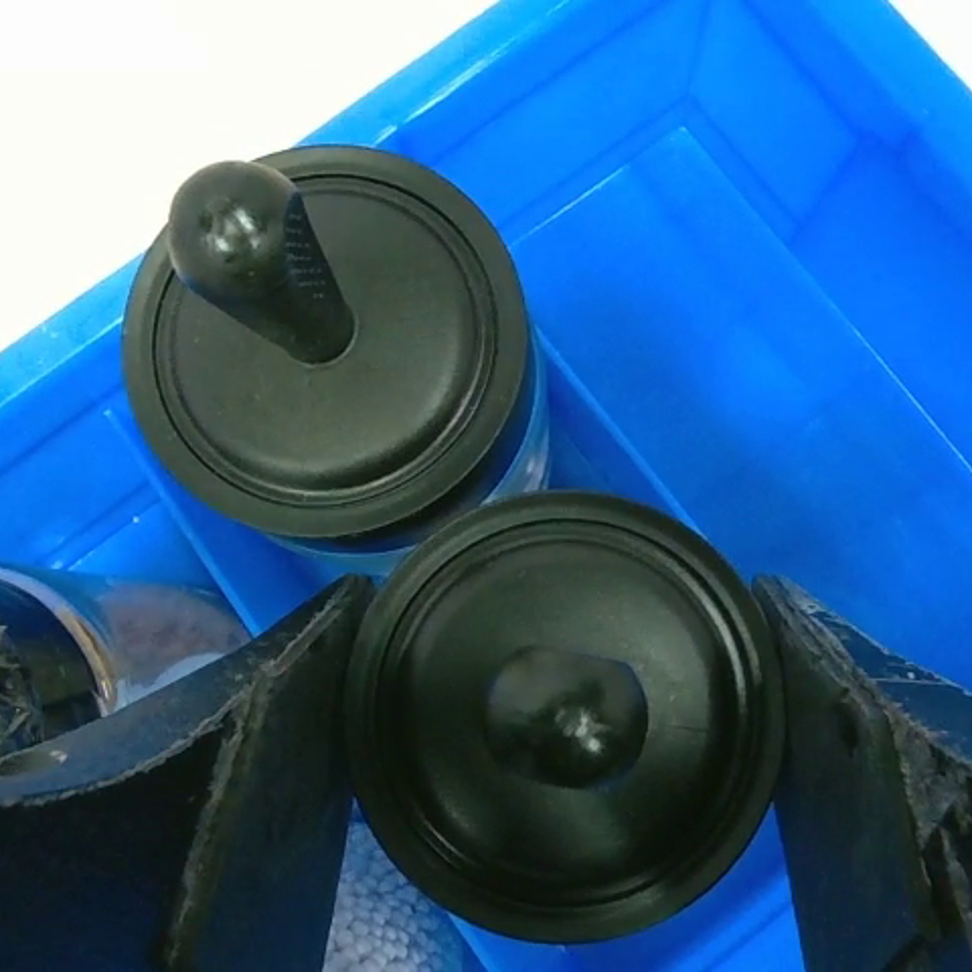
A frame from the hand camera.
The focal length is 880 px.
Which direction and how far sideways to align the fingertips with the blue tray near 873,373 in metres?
0.086 m right.
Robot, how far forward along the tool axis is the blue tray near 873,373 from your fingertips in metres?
Roughly 0.099 m.
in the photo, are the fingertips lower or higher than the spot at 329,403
Lower.
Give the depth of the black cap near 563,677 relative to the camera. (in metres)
Roughly 0.104 m.
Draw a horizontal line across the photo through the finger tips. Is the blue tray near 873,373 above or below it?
Above.
